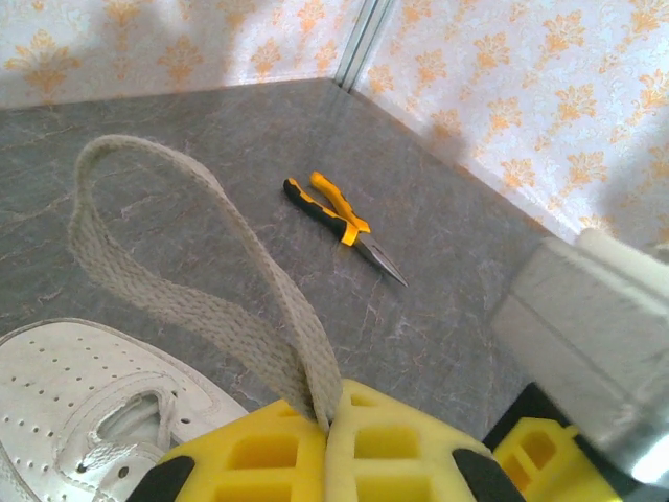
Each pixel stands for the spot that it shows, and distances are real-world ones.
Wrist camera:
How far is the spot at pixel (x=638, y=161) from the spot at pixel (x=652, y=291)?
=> A straight line from the spot at pixel (x=638, y=161) to the spot at pixel (x=652, y=291) would be 62.8 cm long.
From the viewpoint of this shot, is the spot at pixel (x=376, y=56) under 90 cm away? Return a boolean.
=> True
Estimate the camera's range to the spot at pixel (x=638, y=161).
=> The camera sees the spot at pixel (x=638, y=161) at a depth of 55.7 cm.
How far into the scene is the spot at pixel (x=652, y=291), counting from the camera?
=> The estimated depth of the spot at pixel (x=652, y=291) from the camera is 6.7 cm.
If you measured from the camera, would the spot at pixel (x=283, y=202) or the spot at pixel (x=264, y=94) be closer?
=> In this photo, of the spot at pixel (x=283, y=202) and the spot at pixel (x=264, y=94), the one closer to the camera is the spot at pixel (x=283, y=202).
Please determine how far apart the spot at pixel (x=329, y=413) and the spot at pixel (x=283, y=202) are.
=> As the crow flies, the spot at pixel (x=329, y=413) to the spot at pixel (x=283, y=202) is 35.4 cm.
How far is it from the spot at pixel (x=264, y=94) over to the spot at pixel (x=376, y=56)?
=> Taking depth into account, the spot at pixel (x=264, y=94) and the spot at pixel (x=376, y=56) are 25.4 cm apart.
